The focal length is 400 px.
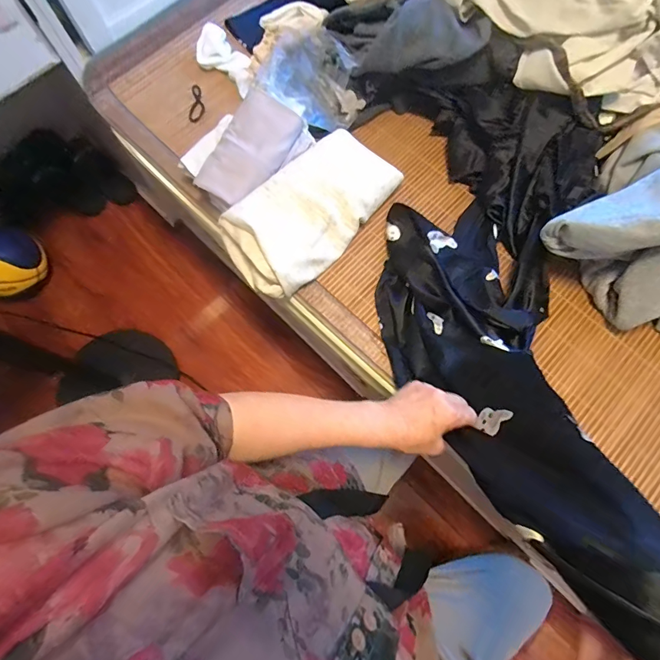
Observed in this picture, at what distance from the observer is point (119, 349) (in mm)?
1217

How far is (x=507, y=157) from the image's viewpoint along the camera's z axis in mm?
732

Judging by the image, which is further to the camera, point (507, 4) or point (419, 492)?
point (419, 492)

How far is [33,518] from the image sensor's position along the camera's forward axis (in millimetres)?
173

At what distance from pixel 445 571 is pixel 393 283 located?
0.465 metres

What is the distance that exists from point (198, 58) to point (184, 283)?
82.5 cm

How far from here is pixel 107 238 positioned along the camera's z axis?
4.537ft

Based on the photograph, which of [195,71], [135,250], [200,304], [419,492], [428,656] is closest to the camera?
[428,656]

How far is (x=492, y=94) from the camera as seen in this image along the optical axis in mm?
743

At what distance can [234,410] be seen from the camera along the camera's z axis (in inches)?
15.64

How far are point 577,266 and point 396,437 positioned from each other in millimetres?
521

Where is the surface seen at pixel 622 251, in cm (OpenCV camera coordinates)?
(44.5, -11.9, 60.6)

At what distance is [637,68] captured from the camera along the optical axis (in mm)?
648

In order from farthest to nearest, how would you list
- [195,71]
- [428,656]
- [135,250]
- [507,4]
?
[135,250] → [195,71] → [507,4] → [428,656]

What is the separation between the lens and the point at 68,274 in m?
1.368

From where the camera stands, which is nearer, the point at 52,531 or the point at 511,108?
the point at 52,531

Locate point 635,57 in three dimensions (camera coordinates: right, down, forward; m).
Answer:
(0.487, -0.435, 0.636)

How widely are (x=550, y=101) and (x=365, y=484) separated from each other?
71.3 centimetres

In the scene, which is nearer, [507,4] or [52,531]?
[52,531]

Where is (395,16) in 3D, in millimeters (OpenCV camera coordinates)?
(117, -565, 718)

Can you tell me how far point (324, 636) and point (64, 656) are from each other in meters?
0.159

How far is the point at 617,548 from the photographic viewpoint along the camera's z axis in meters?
0.297

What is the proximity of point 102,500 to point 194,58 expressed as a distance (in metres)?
1.038
